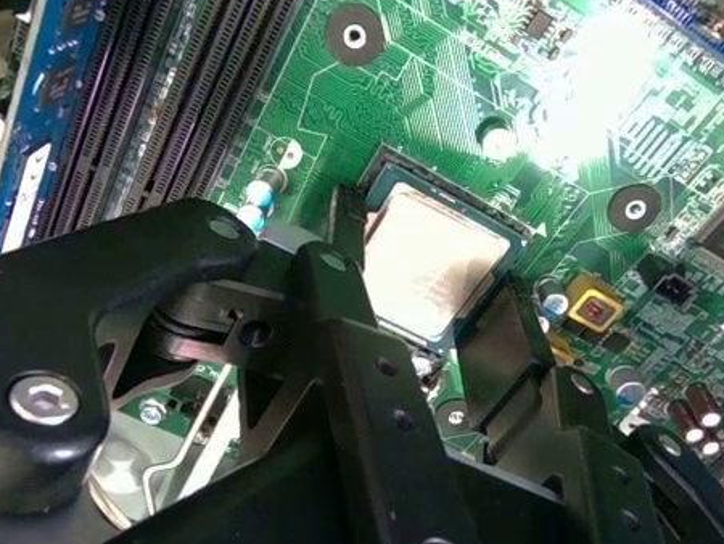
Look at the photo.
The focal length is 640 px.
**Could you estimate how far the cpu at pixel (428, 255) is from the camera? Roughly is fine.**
It's 0.15 m away.

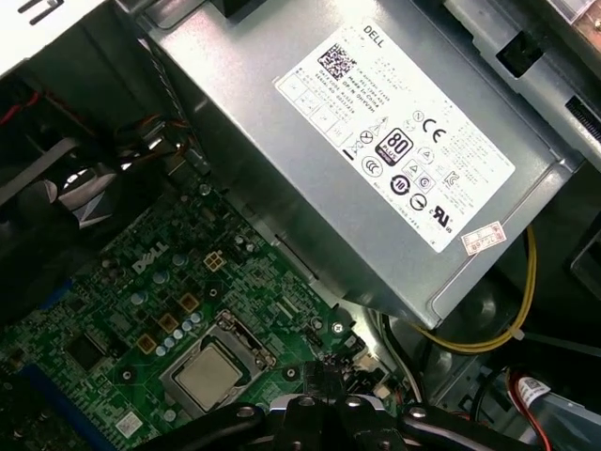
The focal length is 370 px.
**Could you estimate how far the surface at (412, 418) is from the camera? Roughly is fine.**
It's 0.10 m away.

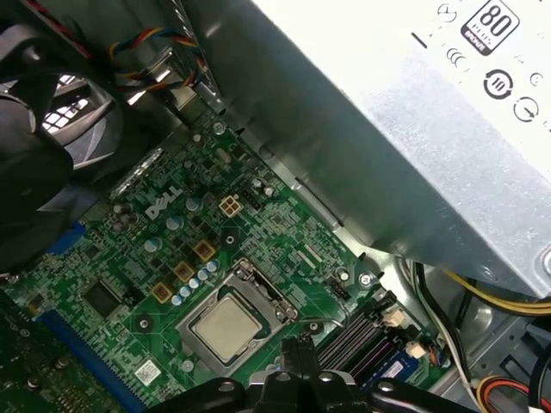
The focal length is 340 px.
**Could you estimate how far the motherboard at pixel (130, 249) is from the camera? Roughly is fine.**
It's 0.21 m away.

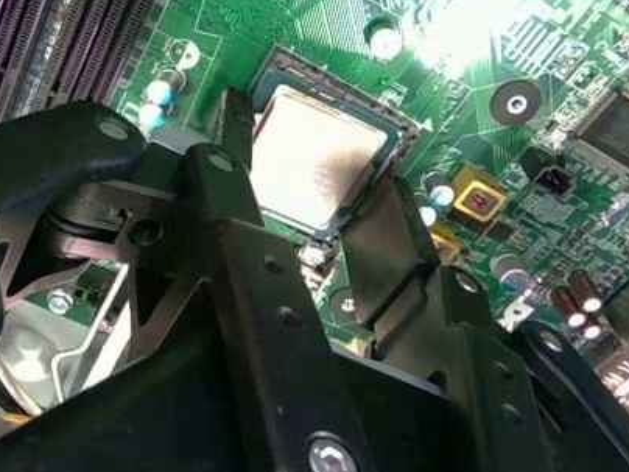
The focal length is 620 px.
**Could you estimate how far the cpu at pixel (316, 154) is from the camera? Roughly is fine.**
It's 0.16 m away.

